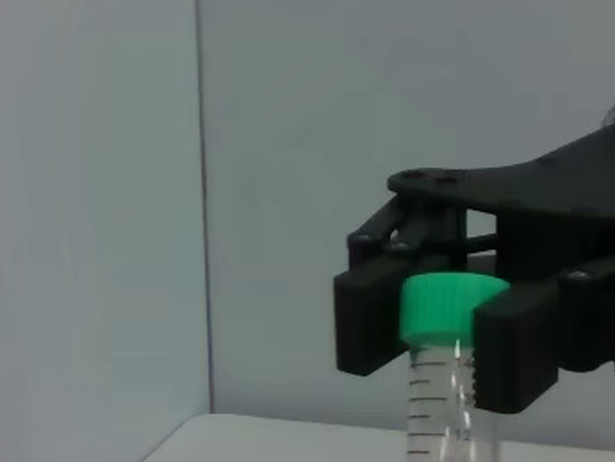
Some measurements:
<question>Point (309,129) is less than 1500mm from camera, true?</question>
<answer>yes</answer>
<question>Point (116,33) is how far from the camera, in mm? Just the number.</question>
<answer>684</answer>
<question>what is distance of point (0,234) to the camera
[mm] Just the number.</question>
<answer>563</answer>
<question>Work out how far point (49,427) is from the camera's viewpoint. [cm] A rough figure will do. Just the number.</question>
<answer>63</answer>
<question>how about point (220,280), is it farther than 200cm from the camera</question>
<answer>no</answer>
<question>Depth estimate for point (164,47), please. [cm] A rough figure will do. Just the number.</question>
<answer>76</answer>
